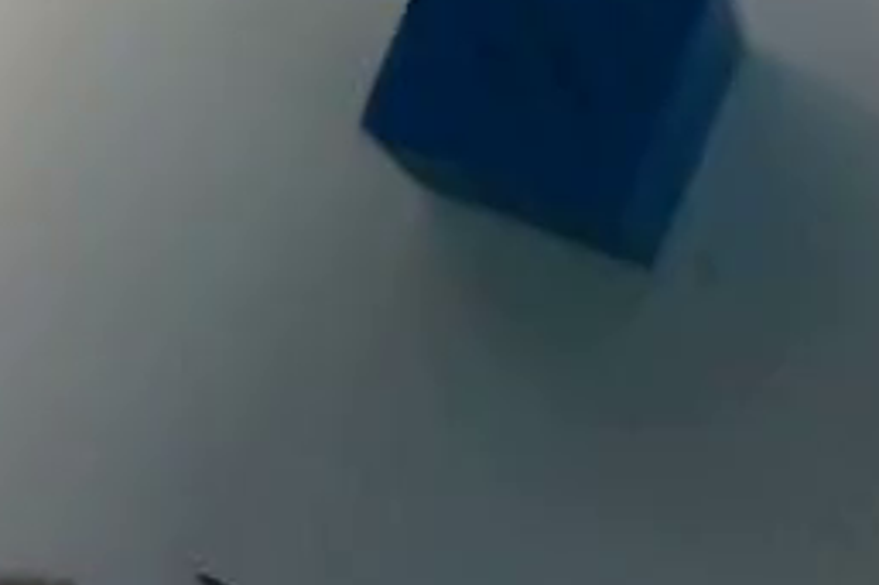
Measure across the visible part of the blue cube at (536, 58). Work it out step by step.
Real size ≈ 6.4 cm
Edges: (403, 9), (714, 125)
Size in the image = √((714 - 403)² + (125 - 9)²) = 332 px
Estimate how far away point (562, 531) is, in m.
0.389
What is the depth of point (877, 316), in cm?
38.0
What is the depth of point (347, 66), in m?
0.429
